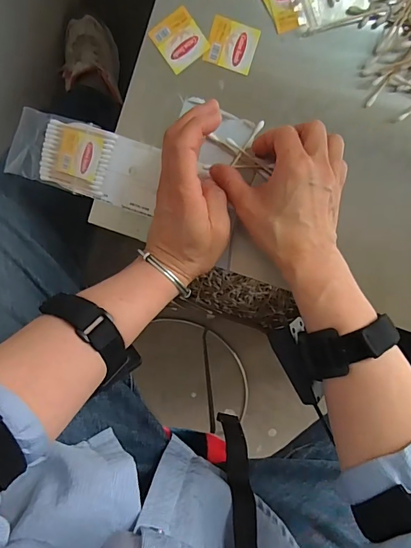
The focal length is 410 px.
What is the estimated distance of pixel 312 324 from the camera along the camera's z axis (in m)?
0.31

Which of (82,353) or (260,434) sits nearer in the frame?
(82,353)

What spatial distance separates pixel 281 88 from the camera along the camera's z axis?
1.916 ft

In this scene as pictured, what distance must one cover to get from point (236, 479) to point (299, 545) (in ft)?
0.27

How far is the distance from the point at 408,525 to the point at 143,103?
38.5cm

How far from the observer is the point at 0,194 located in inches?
16.84

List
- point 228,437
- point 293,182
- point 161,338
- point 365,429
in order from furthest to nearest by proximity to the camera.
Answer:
point 161,338
point 228,437
point 293,182
point 365,429

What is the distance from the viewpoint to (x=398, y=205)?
400 mm

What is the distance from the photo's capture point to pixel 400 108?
37.9 cm

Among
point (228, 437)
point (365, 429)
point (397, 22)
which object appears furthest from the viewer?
point (228, 437)

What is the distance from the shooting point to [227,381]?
0.91m

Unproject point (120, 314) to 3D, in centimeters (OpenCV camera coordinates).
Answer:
(-6.5, 3.1, 31.5)

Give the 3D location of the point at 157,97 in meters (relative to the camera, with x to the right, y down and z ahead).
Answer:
(-0.044, -0.162, 0.375)

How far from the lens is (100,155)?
1.240 feet

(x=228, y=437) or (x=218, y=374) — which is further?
(x=218, y=374)

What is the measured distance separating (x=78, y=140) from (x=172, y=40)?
4.88 inches

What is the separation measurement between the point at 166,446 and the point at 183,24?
1.313ft

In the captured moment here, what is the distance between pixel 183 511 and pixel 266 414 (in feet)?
1.91

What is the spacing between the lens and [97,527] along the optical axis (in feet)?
1.05

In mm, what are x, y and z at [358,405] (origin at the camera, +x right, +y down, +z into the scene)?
(108, 92, 288)

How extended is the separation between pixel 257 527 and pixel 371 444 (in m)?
0.15

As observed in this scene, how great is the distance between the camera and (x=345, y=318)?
301 mm

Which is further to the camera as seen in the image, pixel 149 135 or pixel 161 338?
pixel 161 338
